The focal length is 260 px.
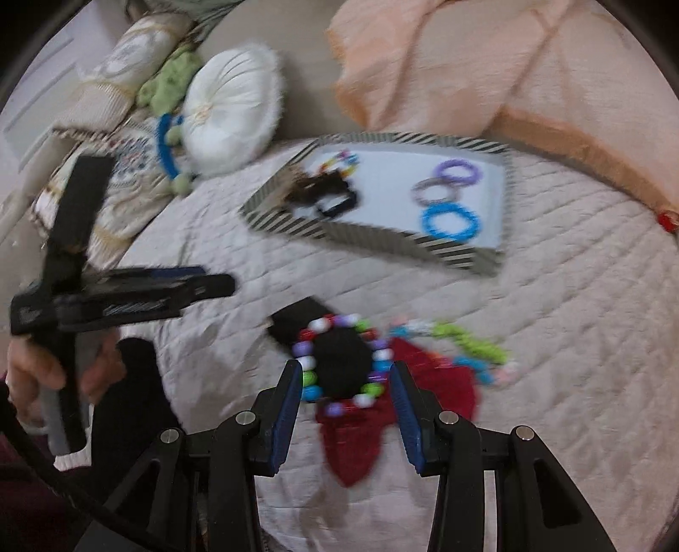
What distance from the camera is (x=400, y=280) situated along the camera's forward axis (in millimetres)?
233

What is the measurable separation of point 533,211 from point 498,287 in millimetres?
132

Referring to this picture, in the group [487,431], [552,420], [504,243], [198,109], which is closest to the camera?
[487,431]

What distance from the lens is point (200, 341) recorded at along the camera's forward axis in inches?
10.10

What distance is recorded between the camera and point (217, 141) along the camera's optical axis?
1.569 ft

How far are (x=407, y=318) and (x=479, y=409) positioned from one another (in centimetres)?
9.3

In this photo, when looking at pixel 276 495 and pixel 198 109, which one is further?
pixel 198 109

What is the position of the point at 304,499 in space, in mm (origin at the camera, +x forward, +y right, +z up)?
(149, -27, -142)

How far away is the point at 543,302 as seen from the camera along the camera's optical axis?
178 millimetres

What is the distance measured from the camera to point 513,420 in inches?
5.42

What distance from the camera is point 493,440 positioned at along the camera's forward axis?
0.066 metres

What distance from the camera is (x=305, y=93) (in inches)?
18.67

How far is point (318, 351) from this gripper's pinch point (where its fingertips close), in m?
0.043

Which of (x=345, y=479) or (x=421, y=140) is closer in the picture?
(x=345, y=479)

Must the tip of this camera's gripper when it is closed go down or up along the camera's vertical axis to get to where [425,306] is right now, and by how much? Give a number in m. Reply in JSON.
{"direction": "up", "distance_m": 0.032}

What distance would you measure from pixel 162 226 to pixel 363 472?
0.664 m

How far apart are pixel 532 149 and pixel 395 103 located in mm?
254

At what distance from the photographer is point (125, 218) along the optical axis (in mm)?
520

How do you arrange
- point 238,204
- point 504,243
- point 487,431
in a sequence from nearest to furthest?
point 487,431, point 504,243, point 238,204

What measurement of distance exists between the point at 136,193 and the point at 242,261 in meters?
0.565

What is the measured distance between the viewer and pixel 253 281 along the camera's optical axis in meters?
0.286

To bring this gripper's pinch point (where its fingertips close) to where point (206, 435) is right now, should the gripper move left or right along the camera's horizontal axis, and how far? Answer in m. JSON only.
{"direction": "left", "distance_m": 0.045}

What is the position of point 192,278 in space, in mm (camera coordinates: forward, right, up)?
(155, -100, 15)

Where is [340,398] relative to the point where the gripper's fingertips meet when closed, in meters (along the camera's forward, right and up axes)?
(0.026, -0.002, -0.024)

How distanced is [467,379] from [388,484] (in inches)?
3.36

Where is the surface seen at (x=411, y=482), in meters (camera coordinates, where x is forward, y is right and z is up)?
(0.135, 0.045, -0.116)

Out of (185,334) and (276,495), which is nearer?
(276,495)
